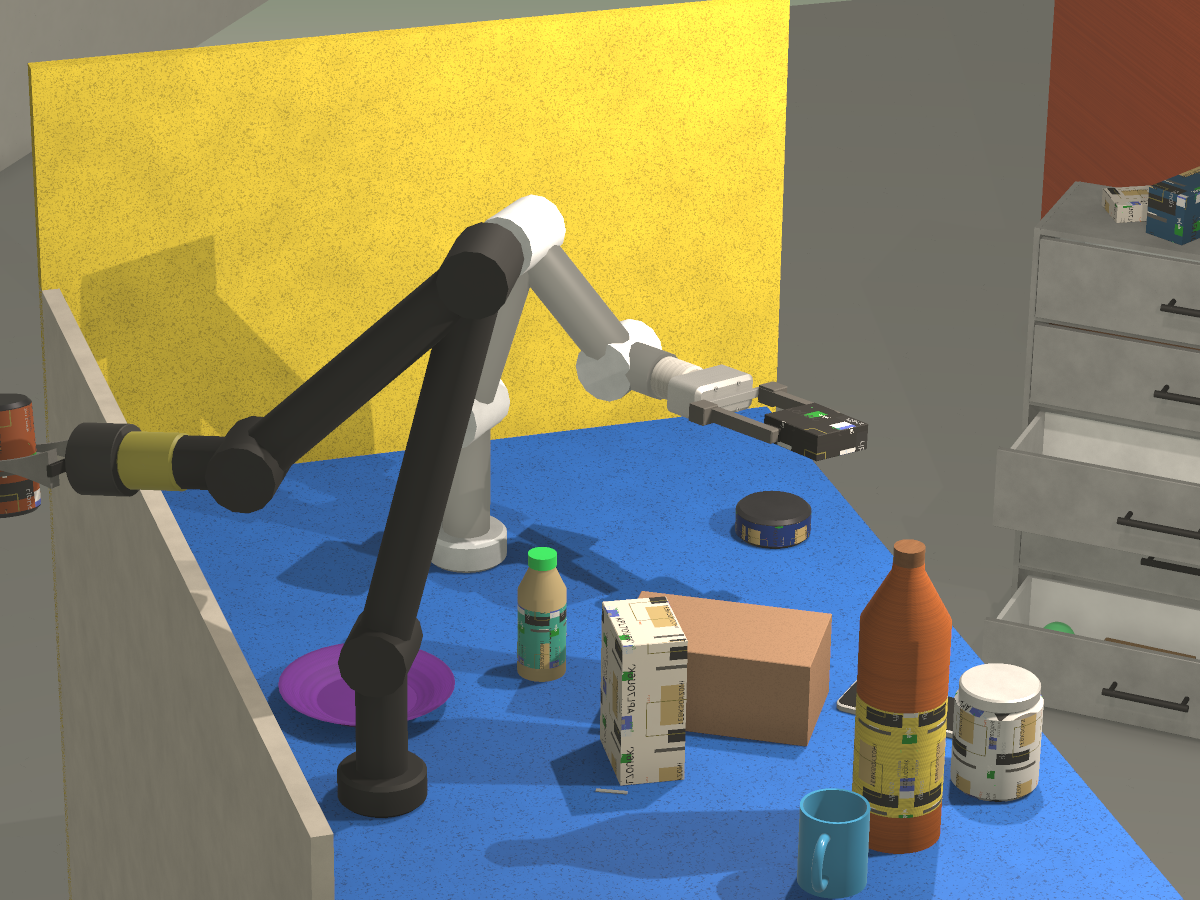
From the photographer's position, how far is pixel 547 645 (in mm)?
4226

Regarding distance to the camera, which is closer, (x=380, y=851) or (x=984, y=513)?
(x=380, y=851)

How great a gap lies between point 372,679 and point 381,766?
10.3 cm

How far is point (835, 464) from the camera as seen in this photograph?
683.0 centimetres

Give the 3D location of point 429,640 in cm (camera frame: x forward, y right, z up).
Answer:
(432.4, -18.1, -20.3)

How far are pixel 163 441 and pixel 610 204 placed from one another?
999 mm

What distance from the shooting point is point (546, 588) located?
4203mm

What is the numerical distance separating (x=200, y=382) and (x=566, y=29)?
0.579m

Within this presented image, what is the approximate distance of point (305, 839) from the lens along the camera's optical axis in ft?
11.426

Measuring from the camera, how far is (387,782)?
3979mm

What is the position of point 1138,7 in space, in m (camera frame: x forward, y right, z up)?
(6.761, 0.896, 0.736)

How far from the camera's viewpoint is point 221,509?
460.4cm

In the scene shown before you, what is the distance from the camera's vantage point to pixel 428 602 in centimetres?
440.3

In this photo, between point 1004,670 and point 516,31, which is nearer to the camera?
point 1004,670

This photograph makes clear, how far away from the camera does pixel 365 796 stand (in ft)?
13.037

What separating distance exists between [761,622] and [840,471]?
2649 millimetres

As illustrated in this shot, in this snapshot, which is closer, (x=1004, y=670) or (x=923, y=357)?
(x=1004, y=670)

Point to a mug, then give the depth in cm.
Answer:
(833, 843), 383.5 cm
